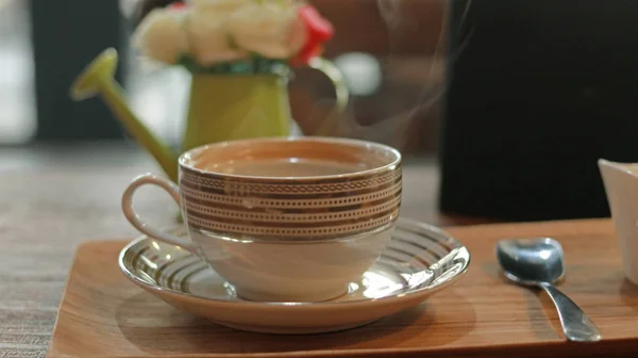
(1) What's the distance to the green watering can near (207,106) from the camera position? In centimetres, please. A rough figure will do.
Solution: approx. 72 centimeters
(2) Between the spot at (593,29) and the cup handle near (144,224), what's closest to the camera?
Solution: the cup handle near (144,224)
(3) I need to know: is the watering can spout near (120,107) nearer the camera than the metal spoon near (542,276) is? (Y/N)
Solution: N
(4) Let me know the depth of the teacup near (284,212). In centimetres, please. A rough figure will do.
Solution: approx. 49 centimeters
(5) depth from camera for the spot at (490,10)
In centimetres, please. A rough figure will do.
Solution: approx. 69 centimeters
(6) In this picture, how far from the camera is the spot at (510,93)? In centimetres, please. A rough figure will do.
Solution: approx. 70 centimeters
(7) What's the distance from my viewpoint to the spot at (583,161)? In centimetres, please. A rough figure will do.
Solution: approx. 69 centimeters
